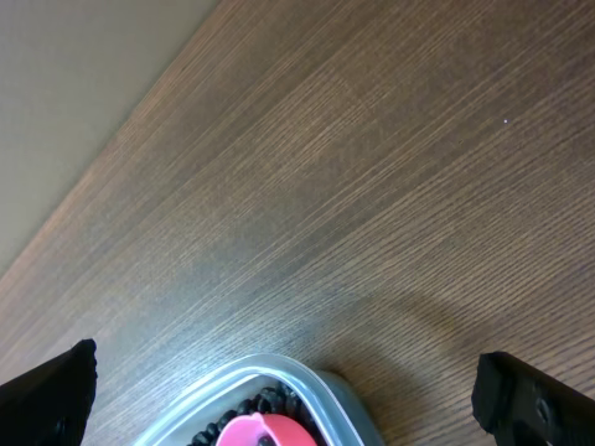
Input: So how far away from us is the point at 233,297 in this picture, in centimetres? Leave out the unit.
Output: 30.6
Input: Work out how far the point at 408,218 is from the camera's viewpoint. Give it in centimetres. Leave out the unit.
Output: 24.5
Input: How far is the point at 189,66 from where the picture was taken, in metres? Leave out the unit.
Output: 0.369
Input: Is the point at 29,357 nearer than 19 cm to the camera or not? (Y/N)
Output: N
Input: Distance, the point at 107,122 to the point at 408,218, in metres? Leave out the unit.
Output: 0.322
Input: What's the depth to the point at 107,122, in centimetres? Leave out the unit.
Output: 40.4
